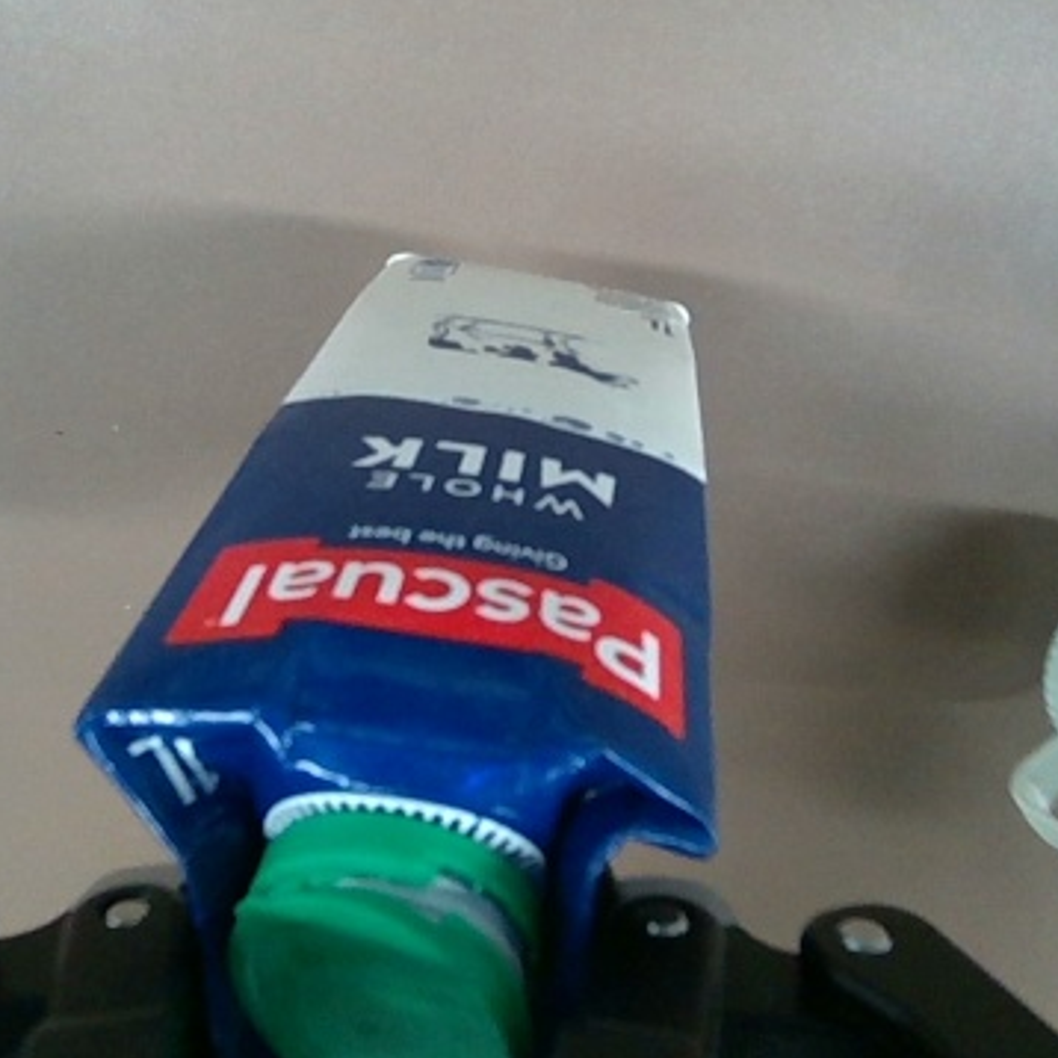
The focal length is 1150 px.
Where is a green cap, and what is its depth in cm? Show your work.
Pixel: (376, 973)
Opposite edges: (231, 967), (521, 971)
Size in pixels = √((521 - 231)² + (971 - 967)²) = 290 px
Real size ≈ 2.9 cm
Distance = focal length · real size / size in pixels = 1150 · 2.9 / 290 = 11.5 cm
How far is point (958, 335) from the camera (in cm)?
38.5
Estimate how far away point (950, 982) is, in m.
0.105
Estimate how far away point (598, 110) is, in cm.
36.3
